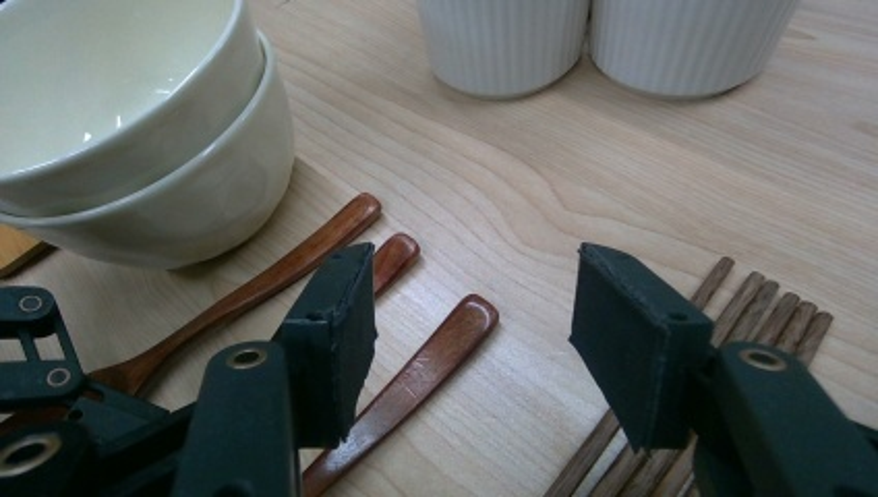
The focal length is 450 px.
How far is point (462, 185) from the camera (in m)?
0.207
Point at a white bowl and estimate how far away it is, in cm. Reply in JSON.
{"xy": [133, 73], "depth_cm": 20.6}
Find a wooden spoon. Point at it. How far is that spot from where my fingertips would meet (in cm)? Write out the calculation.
Where the fingertips would meet: at (473, 274), depth ≈ 11.2 cm
Wooden spoon: at (466, 326), depth ≈ 15.9 cm
Forward = object depth − fingertip depth = 15.9 − 11.2 = 4.7 cm
Right of the fingertips ≈ 0.2 cm
Down from the fingertips ≈ 2.1 cm
Total distance = √(forward² + right² + down²) = √(4.7² + 0.2² + 2.1²) = 5.2 cm
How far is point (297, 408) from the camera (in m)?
0.073
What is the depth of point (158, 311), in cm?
19.5
